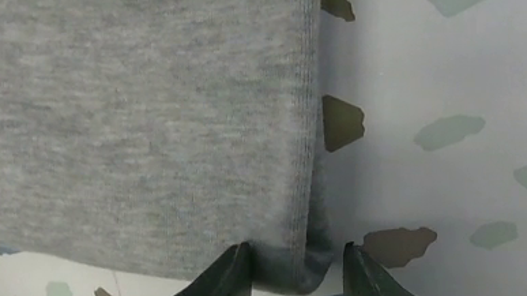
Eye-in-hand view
How far is it from the fingertips to the grey cloth near (x=86, y=41)? (in mm) Tell me briefly.
The grey cloth near (x=86, y=41) lies roughly 82 mm from the fingertips.
